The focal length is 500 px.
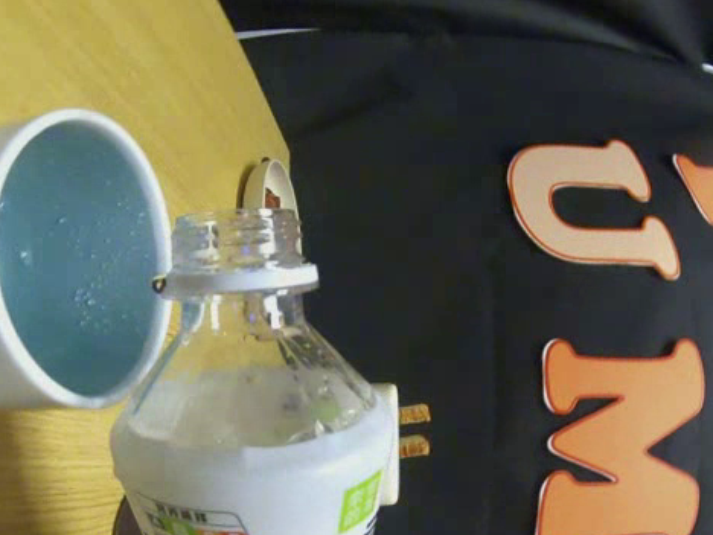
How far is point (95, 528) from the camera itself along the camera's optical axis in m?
0.226

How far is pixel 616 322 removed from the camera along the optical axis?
0.693m

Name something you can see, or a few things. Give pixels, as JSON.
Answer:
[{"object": "uncapped clear plastic bottle", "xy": [264, 515]}]

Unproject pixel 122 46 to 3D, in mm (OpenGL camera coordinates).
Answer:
(-181, 228, -354)

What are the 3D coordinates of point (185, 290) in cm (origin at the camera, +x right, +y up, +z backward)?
(-3.1, -0.4, -8.8)

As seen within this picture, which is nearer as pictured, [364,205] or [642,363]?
[642,363]

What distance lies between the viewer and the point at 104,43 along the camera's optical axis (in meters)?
0.326

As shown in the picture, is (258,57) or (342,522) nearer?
(342,522)

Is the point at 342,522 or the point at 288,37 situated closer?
the point at 342,522

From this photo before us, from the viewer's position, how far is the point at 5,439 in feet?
0.605

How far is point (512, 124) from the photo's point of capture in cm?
88.2

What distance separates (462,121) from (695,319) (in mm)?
564

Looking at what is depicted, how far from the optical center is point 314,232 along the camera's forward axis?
0.810 meters

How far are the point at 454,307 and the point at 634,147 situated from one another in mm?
557

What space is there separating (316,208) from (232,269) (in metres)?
0.753

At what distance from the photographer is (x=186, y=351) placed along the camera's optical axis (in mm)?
88

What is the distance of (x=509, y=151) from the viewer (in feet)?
2.799

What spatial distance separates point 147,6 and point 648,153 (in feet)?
2.903
